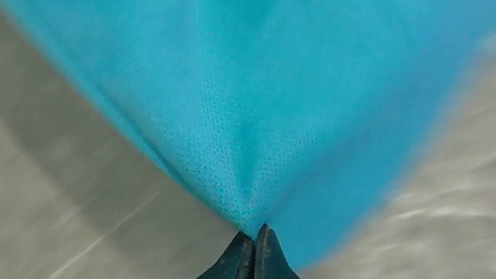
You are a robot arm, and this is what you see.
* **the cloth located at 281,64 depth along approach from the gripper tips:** 18.0 cm
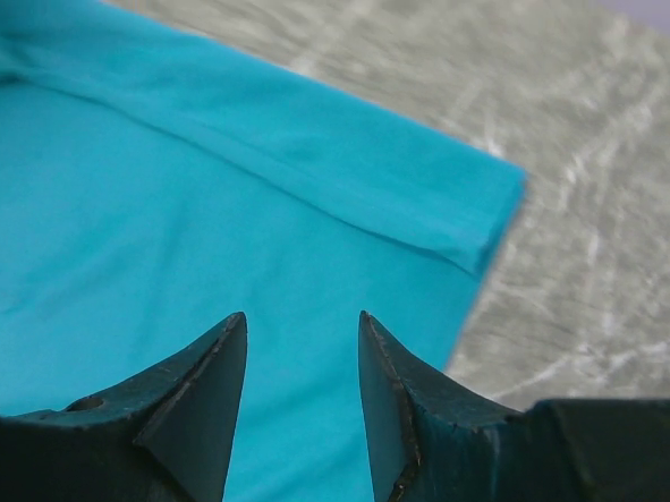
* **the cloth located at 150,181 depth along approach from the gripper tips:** 18.3 cm
